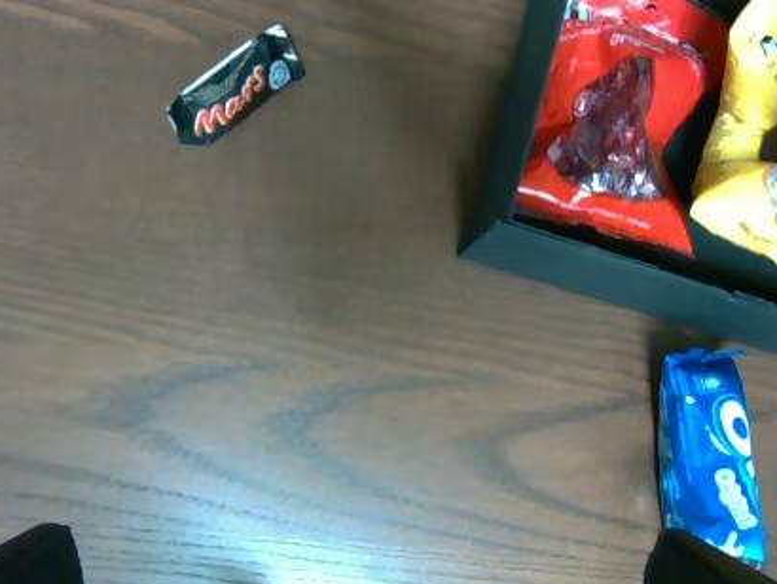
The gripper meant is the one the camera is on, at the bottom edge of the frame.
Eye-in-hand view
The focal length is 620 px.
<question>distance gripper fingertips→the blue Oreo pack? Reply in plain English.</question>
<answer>Distance from the fingertips to the blue Oreo pack: 12 in.</answer>
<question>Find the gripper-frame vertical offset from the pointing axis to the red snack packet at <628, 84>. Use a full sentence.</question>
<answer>In the end effector's frame, the vertical correction needed to align with the red snack packet at <628, 84> is 2 in up.</answer>
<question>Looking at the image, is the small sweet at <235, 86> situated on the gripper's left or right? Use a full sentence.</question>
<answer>Compared with the jaws, the small sweet at <235, 86> is off to the left.</answer>
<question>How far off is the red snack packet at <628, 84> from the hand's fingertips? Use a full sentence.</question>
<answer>From the fingertips, the distance to the red snack packet at <628, 84> comes to 13 in.</answer>
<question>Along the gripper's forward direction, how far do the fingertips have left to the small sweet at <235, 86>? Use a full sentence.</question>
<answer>Projected onto the approach axis, the distance from the fingertips to the small sweet at <235, 86> comes to 11 in.</answer>
